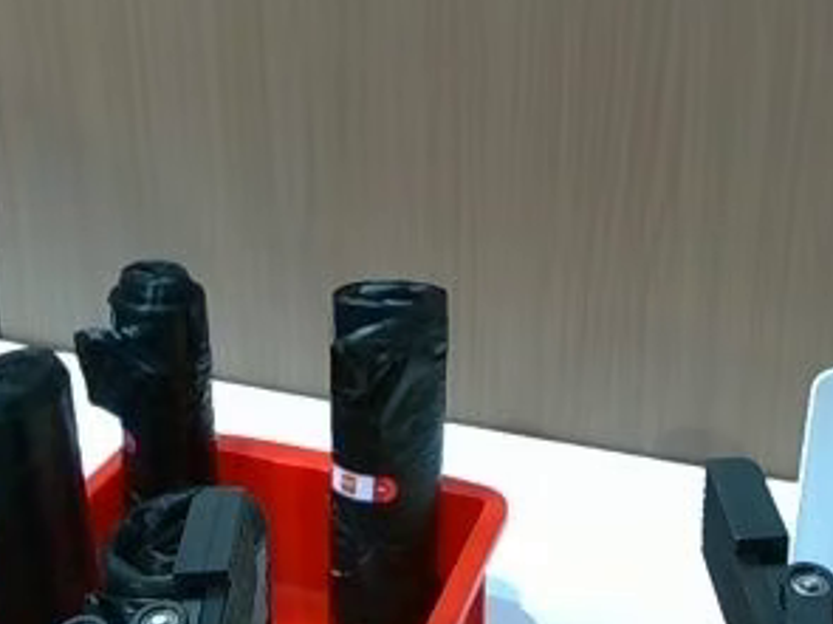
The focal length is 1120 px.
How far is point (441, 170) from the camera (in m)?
0.61
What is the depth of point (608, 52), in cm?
56.0
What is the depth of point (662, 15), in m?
0.55
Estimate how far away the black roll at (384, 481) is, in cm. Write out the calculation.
Real size ~ 4.0 cm
Edges: (334, 480), (436, 484)
Size in pixels = sqrt((436 - 334)**2 + (484 - 480)**2) = 102 px
Depth = focal length * real size / size in pixels = 1120 * 4.0 / 102 = 43.9 cm
